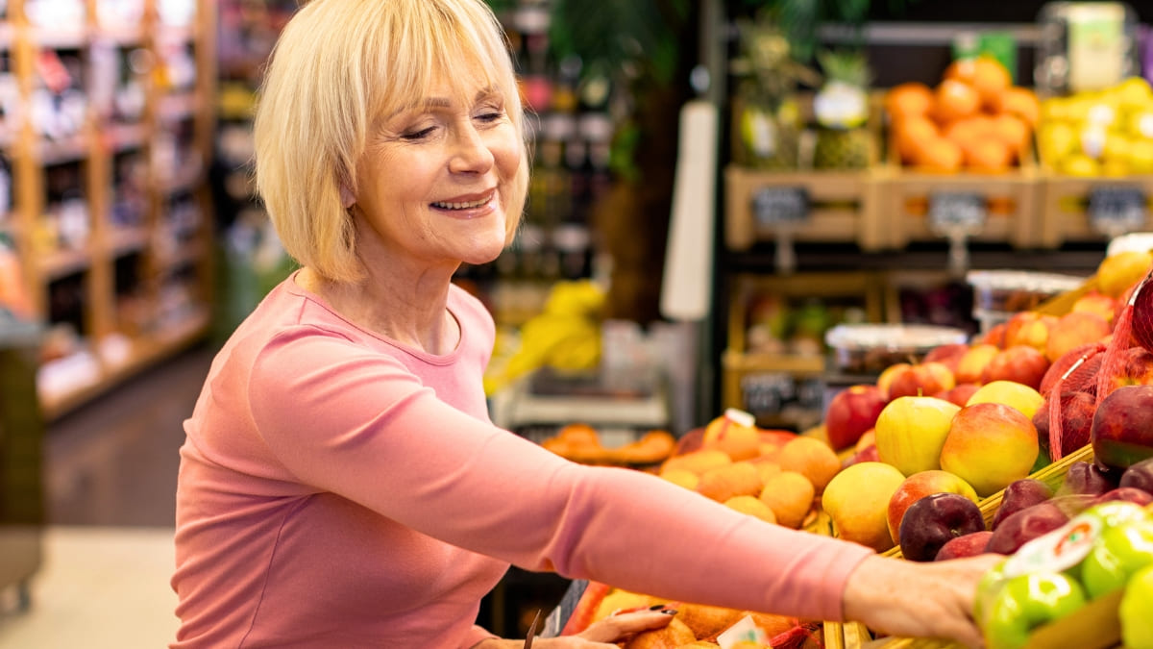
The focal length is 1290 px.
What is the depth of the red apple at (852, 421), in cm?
193.8
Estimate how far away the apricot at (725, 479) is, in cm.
180.9
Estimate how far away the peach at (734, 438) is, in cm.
206.4
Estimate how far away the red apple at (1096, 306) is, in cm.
195.4
